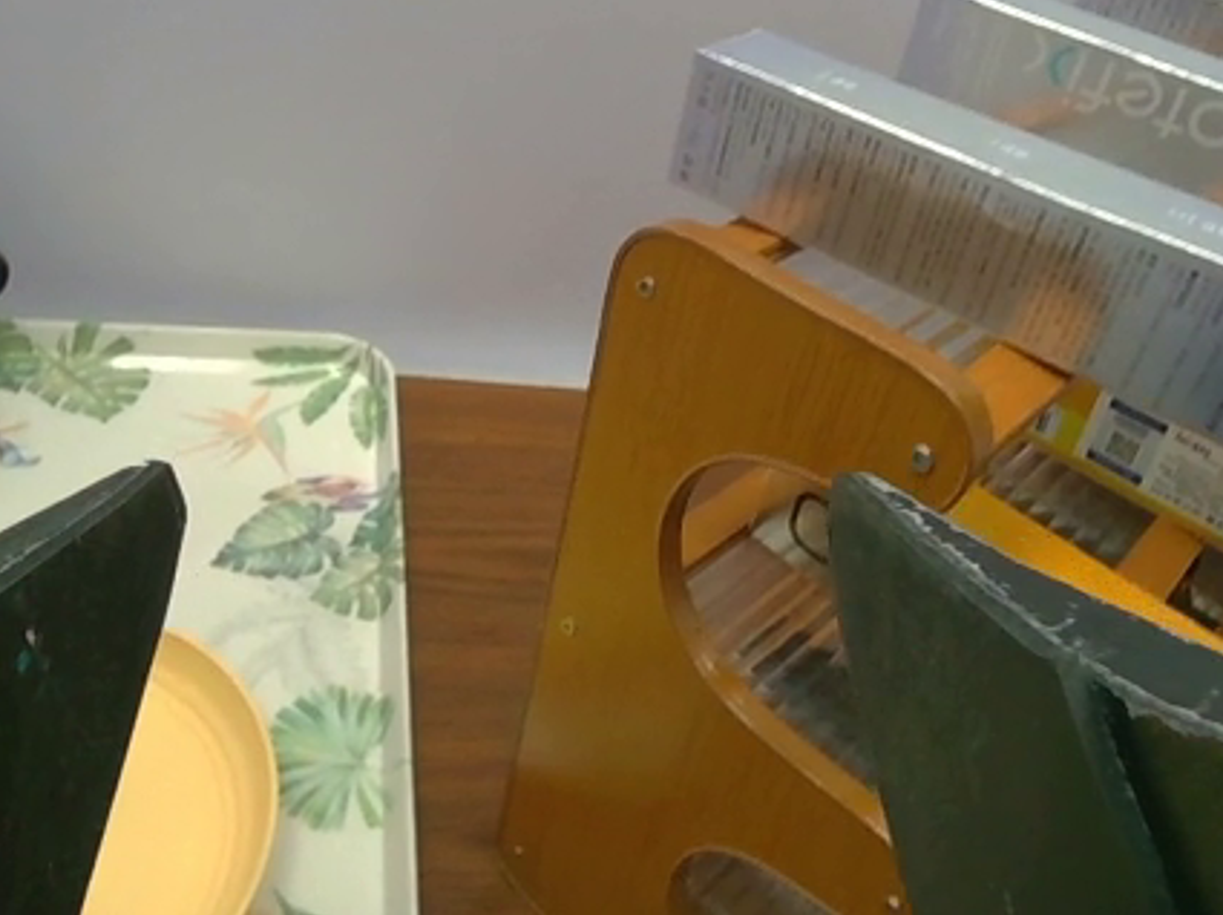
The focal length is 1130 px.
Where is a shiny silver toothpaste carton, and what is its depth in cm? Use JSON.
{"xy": [1155, 292], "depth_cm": 26.7}
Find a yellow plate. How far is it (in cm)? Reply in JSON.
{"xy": [188, 835], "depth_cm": 43.8}
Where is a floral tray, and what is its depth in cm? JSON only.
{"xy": [271, 427], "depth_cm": 66.2}
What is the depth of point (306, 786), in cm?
47.1
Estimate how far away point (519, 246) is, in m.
0.734
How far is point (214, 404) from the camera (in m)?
0.672
